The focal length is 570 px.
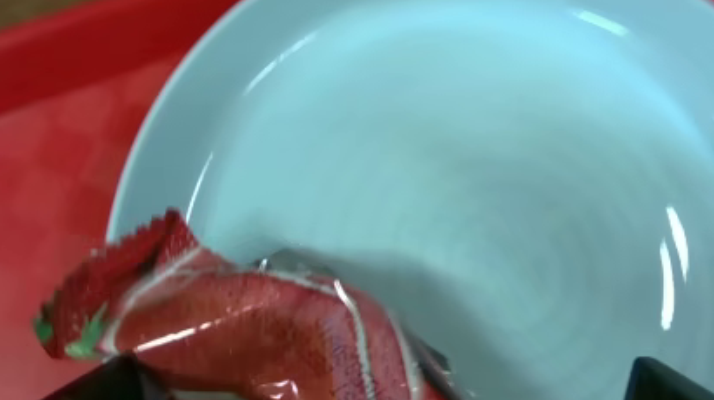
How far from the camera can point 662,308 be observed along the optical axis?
0.145m

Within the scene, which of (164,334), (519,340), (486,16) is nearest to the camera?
(164,334)

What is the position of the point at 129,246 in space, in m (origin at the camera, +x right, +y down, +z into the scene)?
(-0.041, 0.008, 0.105)

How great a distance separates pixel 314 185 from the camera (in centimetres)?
14.8

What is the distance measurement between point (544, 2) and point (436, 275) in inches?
3.44

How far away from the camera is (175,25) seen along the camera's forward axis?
0.153 m

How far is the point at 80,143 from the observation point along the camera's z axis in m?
0.149

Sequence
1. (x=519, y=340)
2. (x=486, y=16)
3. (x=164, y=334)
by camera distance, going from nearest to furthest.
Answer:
(x=164, y=334) < (x=519, y=340) < (x=486, y=16)

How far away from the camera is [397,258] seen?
145 millimetres

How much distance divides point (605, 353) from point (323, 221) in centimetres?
8.0

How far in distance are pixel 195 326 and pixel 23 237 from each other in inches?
2.82

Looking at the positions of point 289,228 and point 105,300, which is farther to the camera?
point 289,228

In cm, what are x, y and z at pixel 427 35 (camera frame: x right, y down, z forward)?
(2.1, -4.8, 16.2)

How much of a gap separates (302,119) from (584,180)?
8.0cm

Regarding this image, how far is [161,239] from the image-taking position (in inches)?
4.20

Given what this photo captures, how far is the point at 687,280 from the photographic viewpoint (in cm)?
14.8

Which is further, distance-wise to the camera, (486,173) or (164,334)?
(486,173)

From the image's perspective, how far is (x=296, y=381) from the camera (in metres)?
0.097

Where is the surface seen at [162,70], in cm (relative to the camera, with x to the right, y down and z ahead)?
(-5.3, -3.5, 15.6)

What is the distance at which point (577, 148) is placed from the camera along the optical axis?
0.157 m

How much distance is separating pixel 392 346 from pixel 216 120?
0.254 ft

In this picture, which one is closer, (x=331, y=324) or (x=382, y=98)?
(x=331, y=324)

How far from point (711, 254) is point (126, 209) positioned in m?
0.151
